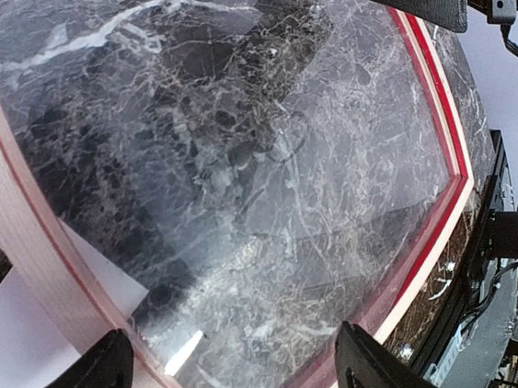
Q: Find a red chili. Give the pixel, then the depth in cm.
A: I don't see any red chili in this image.
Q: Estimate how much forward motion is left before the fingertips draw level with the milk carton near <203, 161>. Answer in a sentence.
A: I can't tell, because I don't see any milk carton.
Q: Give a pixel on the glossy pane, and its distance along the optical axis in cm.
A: <245, 196>, 14.8 cm
